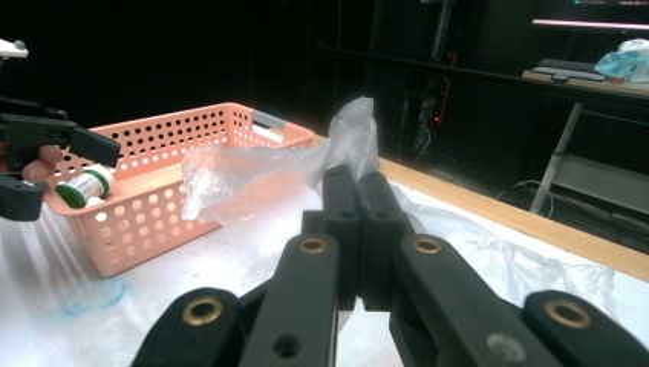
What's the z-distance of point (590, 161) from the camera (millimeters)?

1374 mm

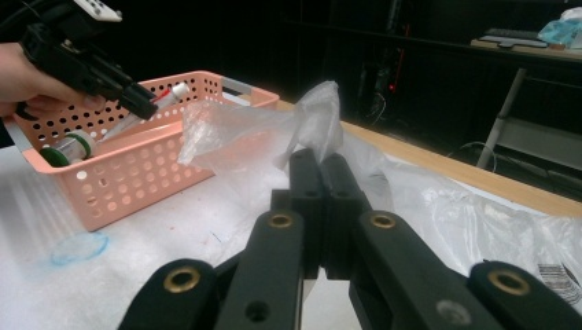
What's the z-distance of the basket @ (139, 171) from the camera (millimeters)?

314 mm

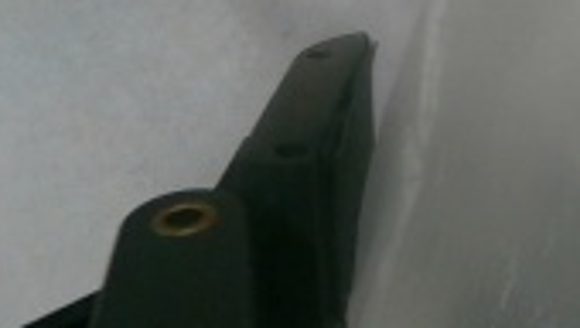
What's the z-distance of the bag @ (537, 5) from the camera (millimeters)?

115 mm

